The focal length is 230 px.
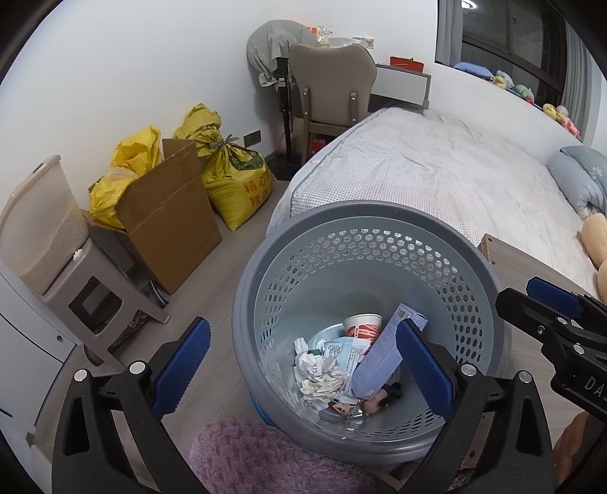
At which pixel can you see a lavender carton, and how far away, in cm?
(382, 353), 30.0 cm

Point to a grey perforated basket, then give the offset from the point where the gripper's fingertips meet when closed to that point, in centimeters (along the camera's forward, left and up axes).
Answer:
(360, 209), offset (13.9, -6.8, 8.9)

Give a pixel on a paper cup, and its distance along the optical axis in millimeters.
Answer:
(362,325), 371 millimeters

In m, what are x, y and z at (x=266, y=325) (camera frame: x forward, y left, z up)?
(0.232, 0.038, -0.073)

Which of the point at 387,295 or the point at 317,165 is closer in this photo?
the point at 387,295

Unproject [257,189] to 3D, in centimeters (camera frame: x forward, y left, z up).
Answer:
(118.4, 24.8, 34.8)

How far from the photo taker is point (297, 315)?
327mm

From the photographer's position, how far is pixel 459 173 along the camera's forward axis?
1.958 ft

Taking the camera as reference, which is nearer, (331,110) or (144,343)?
(144,343)

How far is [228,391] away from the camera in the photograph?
681mm

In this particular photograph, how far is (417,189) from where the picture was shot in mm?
516

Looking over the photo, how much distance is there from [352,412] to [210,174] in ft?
4.01

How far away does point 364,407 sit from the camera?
31.6 cm

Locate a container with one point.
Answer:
(54, 234)

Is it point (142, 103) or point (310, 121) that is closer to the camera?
point (142, 103)

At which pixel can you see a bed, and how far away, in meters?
(436,179), 0.555 meters

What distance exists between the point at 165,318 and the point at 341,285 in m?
0.85

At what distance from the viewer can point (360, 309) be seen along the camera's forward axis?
39.2 centimetres

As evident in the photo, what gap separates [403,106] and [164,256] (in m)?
1.53

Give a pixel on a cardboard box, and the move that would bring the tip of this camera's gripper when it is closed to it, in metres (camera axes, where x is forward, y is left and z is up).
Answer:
[170, 213], offset (0.649, 0.508, 0.193)

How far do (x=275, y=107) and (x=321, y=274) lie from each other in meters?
1.60

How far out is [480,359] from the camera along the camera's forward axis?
16.4 cm

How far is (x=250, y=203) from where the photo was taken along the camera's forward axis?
1200 millimetres
